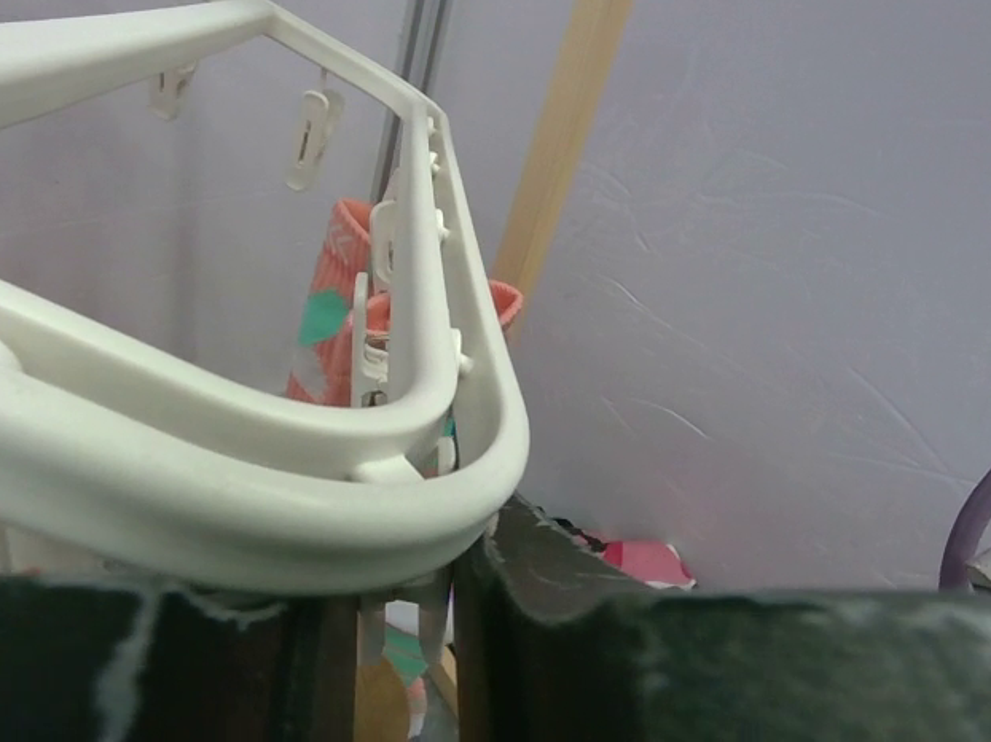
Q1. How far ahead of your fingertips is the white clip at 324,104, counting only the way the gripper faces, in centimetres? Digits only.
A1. 23.0

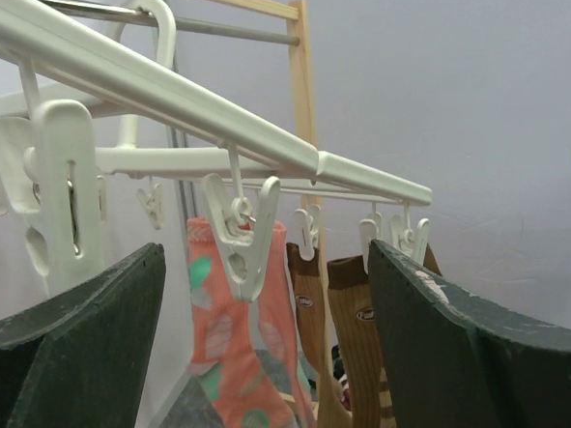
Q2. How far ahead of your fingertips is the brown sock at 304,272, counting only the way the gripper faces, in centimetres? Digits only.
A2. 13.2

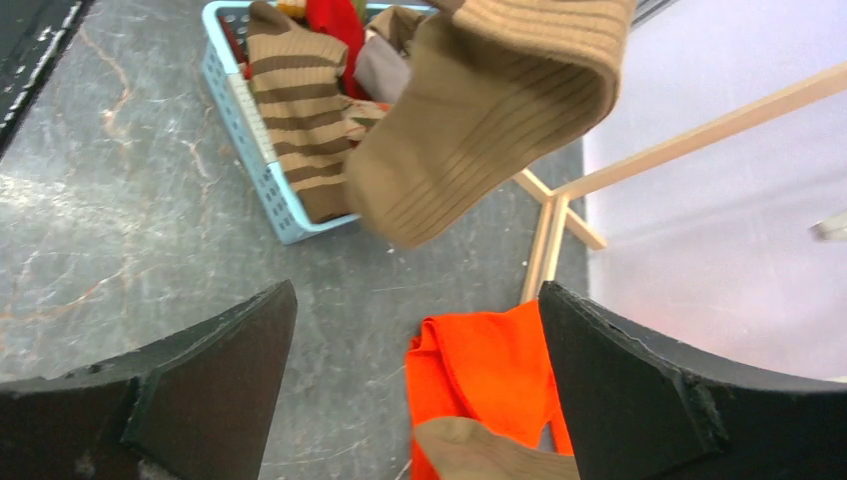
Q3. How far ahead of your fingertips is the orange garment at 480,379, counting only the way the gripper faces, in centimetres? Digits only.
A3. 10.2

